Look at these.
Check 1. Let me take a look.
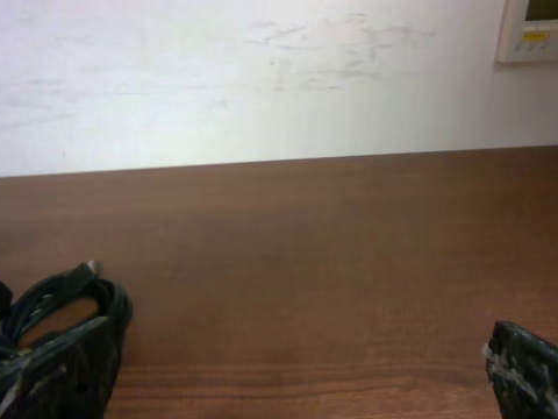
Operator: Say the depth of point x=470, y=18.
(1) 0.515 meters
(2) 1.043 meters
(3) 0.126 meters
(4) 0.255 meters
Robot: (1)
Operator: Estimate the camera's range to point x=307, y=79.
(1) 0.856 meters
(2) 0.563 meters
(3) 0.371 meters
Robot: (2)
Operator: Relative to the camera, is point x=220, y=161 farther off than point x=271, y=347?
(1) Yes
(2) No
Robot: (1)
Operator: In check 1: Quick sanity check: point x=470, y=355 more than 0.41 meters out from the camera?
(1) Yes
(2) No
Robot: (2)
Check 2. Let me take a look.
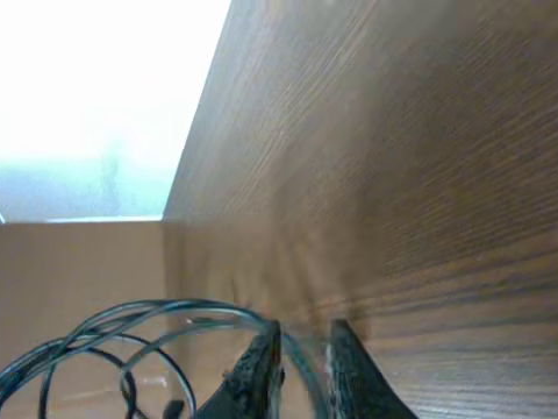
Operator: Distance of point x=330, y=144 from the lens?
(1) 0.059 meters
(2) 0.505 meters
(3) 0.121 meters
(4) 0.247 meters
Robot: (4)
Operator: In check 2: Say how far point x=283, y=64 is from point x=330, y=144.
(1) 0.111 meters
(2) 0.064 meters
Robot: (1)
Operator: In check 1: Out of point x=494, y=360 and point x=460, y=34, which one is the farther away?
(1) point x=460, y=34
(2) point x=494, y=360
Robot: (1)
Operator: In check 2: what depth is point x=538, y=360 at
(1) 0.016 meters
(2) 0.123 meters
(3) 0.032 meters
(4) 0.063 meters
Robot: (2)
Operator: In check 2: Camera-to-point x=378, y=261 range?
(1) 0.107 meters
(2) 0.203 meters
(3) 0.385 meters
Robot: (2)
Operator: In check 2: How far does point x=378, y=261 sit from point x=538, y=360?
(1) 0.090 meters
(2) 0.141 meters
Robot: (1)
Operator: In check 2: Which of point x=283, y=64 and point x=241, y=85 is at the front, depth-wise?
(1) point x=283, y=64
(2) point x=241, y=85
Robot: (1)
